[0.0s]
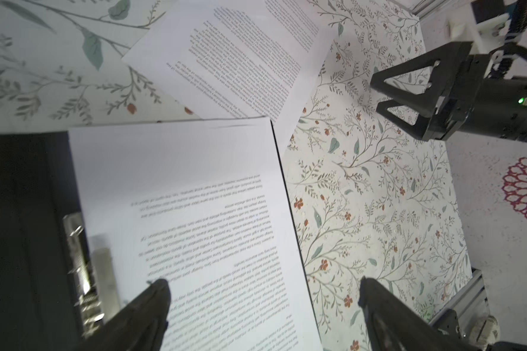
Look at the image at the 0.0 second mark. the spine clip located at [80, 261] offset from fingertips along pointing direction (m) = 0.060
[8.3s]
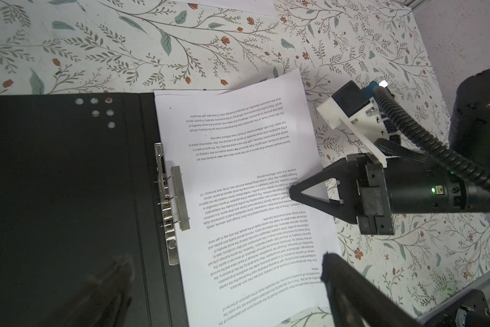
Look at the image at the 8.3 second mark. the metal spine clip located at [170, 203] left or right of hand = left
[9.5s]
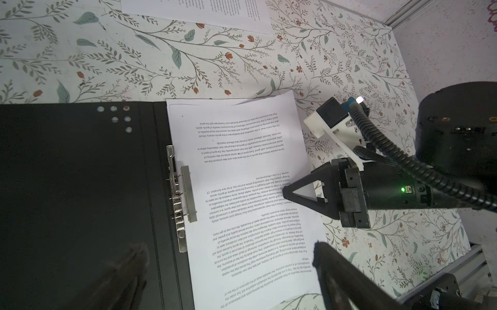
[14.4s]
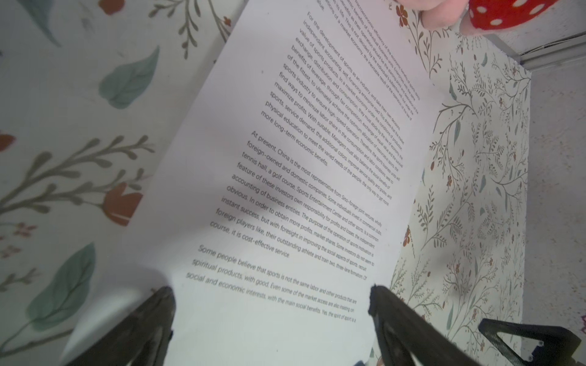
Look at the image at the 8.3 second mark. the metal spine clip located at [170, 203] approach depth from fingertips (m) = 0.124
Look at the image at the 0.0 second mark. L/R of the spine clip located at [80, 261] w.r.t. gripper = left
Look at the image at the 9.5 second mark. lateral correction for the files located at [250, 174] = right
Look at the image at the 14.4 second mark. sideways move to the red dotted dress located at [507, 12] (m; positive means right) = 0.200
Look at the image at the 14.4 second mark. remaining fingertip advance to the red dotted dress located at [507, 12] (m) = 0.152
